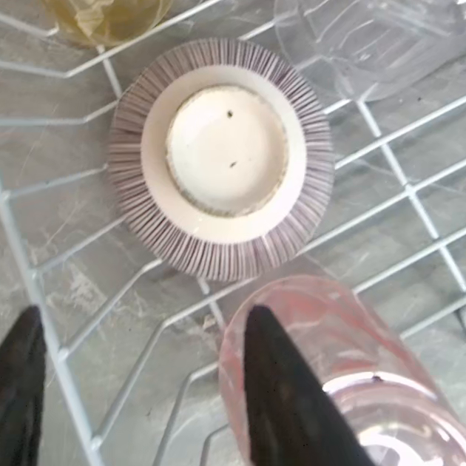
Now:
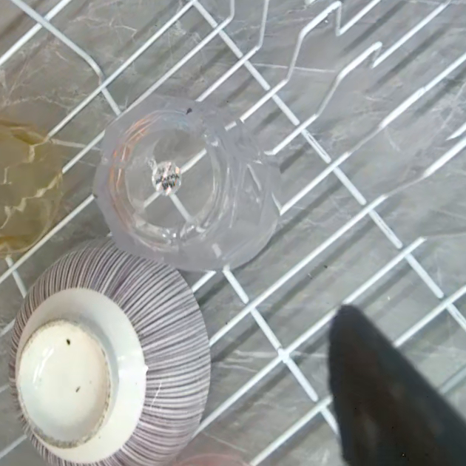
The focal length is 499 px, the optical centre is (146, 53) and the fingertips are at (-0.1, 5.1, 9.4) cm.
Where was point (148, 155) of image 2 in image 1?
out of view
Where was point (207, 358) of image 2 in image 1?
[333, 179]
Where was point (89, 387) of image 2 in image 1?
[249, 164]
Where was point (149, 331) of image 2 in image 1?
[310, 129]
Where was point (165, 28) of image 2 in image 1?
out of view
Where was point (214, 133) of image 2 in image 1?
out of view
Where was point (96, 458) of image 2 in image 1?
[233, 240]
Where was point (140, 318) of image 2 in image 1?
[303, 114]
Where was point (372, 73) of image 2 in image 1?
out of view
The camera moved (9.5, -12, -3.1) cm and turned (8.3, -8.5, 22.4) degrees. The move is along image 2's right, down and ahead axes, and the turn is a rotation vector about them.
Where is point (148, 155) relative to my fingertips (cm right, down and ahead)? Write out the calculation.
Match in image 1: out of view, so can't triangulate
Estimated depth ≈ 21.5 cm
Right of the camera ≈ 0.1 cm
Down from the camera ≈ 4.1 cm
Offset = (right, down, depth) - fingertips = (0.1, 4.1, 21.5) - (-0.1, 5.1, 9.4) = (0.2, -1.0, 12.1) cm
Between the fingers? no
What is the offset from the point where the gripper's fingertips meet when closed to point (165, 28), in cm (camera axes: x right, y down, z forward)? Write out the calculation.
Match in image 1: out of view, so can't triangulate
Estimated depth ≈ 34.6 cm
Right of the camera = (x - centre x) * depth / focal length = (165 - 146) * 34.6 / 499 = 1.3 cm
Down from the camera = (y - centre y) * depth / focal length = (28 - 53) * 34.6 / 499 = -1.7 cm
Offset = (right, down, depth) - fingertips = (1.3, -1.7, 34.6) - (-0.1, 5.1, 9.4) = (1.4, -6.8, 25.2) cm
Between the fingers? no
